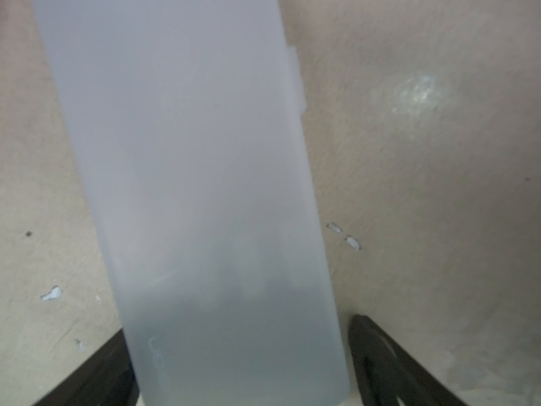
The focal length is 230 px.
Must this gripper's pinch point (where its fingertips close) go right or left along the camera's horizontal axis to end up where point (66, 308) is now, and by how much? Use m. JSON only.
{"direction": "left", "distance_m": 0.083}

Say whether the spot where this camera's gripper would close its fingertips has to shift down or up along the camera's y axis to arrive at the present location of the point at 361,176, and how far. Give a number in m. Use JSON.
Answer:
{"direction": "up", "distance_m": 0.061}

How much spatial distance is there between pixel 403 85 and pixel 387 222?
5.1 centimetres

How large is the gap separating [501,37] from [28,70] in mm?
186

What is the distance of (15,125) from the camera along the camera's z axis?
3.31 inches

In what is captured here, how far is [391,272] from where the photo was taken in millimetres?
102

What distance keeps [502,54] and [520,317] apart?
0.332 ft

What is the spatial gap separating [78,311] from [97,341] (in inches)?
0.60

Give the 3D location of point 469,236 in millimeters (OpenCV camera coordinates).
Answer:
(82, 13, 102)

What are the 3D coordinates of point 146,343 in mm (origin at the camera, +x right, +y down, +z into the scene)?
(-43, 46, 76)

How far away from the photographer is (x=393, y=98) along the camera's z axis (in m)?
0.10

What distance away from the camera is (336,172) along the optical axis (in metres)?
0.10

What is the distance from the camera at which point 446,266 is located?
0.338 ft

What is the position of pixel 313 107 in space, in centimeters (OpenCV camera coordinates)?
(1.7, -3.6, 9.3)

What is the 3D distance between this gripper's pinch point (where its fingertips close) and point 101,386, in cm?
5.3

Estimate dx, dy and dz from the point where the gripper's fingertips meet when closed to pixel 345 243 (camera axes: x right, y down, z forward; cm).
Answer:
(3.9, -3.5, 0.4)

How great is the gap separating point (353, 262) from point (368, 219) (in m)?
0.02

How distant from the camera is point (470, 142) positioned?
9.9cm

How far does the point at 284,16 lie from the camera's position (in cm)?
8.9

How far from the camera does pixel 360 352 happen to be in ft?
0.32

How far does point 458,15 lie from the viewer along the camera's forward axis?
0.09 metres

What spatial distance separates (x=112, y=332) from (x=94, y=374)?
4.1cm
